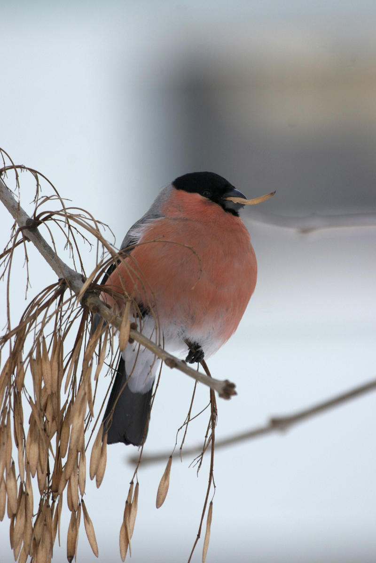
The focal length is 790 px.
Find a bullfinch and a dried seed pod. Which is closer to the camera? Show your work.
Bullfinch: at (177, 289), depth ~ 43.7 cm
Dried seed pod: at (19, 523), depth ~ 34.5 cm
Comparison: 34.5 < 43.7
Closer: dried seed pod
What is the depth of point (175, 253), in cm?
43.9
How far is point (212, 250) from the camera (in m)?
0.45
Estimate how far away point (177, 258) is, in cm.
43.6
